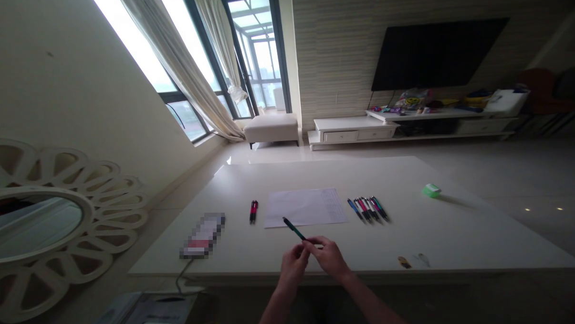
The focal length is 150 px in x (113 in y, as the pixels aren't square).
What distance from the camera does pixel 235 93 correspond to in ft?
7.903

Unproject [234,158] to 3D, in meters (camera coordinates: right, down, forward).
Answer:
(-0.872, -0.081, 2.563)

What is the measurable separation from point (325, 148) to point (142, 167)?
1.796 metres

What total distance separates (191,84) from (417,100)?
8.179ft

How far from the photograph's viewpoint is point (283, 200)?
667mm

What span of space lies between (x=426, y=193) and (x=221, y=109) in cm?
219.8

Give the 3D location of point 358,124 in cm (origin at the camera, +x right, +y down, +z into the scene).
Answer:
(84.4, -58.6, 174.3)

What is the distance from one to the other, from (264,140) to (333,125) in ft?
3.080

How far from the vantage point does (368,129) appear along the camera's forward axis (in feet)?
5.450

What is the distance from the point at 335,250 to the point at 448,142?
2076 millimetres

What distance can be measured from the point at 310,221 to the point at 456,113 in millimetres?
2267

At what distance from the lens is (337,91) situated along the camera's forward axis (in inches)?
72.74

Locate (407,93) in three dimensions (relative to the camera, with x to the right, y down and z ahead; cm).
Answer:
(145.3, -109.8, 174.4)

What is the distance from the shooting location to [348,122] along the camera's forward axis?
1840 mm

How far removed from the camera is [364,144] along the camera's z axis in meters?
1.947

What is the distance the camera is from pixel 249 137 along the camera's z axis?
2.015m

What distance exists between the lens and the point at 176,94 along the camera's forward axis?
1670 millimetres

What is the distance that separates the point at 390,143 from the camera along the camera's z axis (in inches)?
68.18
